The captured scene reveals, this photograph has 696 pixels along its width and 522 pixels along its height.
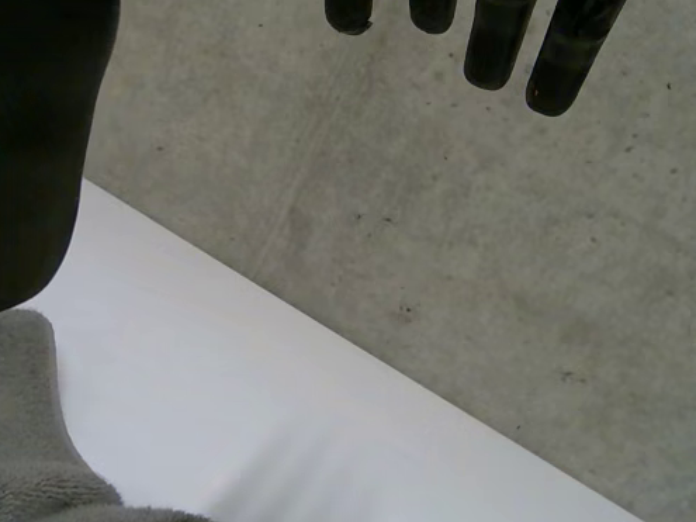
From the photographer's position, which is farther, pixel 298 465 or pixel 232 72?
pixel 232 72

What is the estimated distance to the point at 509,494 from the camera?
0.601 metres

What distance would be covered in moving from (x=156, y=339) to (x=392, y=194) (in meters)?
0.333

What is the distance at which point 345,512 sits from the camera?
1.542 ft

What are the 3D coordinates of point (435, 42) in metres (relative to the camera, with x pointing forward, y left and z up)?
(0.655, -0.105, 0.262)

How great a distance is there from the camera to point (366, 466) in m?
0.531

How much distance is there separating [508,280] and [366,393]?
0.217 meters

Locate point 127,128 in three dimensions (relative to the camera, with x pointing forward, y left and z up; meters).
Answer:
(0.796, 0.327, 0.196)

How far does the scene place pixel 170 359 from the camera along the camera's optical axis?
1.728ft

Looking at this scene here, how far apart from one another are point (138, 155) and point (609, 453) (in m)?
0.736

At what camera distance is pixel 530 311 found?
2.218ft

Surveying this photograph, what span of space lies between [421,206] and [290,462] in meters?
0.347

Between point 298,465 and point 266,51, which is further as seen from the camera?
point 266,51

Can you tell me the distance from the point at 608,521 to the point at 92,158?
0.834 meters

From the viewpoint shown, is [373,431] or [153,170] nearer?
[373,431]

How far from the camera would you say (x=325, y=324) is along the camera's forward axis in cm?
75.1

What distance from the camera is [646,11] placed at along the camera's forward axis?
59.1 cm

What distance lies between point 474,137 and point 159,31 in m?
0.465

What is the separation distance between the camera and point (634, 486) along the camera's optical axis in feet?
2.214

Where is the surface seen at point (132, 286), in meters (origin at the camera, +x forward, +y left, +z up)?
(0.609, 0.239, -0.028)

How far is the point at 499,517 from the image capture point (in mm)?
561
